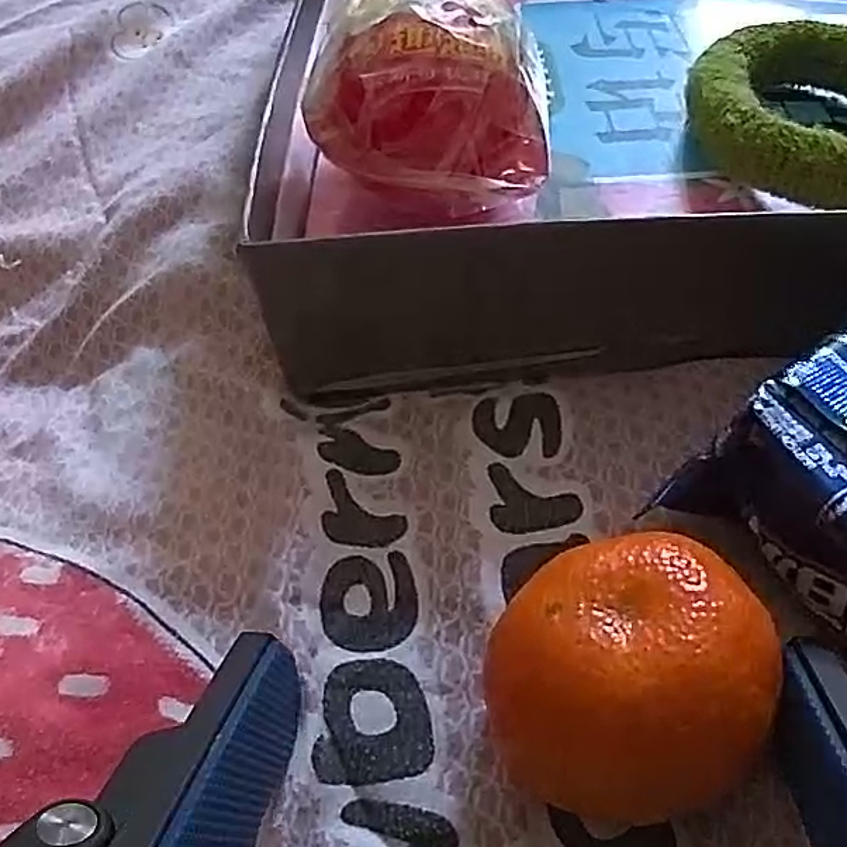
If a banner gradually covered the image from the bottom up, which of the larger orange at column 633, row 678 or the red wrapped ball would be hidden first?
the larger orange
Suppose this picture is shown in a mirrored, selfie-style preview. Does the red wrapped ball appear on the left or right side of the larger orange at column 633, row 678?
right
Does the larger orange at column 633, row 678 sit sideways between the red wrapped ball and the image's left edge?
no
If you slide a card upward over the picture from the bottom, which of the larger orange at column 633, row 678 or the red wrapped ball disappears sooner?
the larger orange
